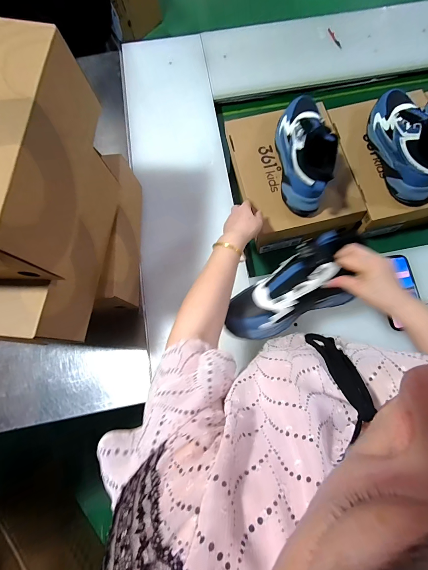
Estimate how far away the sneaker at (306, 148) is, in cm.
58.1
